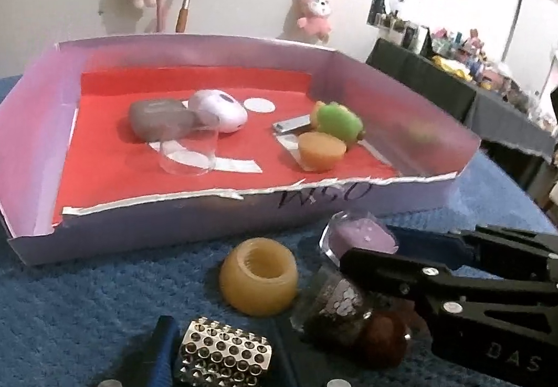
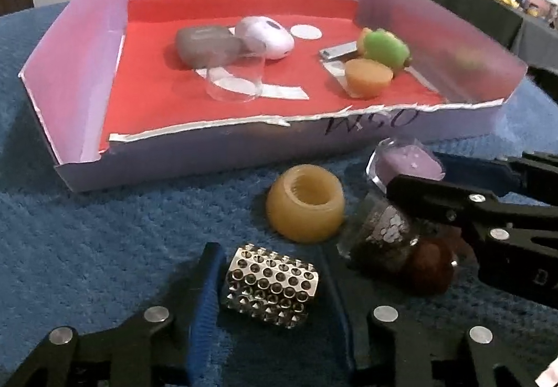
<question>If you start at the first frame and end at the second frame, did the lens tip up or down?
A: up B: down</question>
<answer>B: down</answer>
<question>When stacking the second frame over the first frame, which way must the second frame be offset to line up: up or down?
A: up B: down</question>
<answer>B: down</answer>
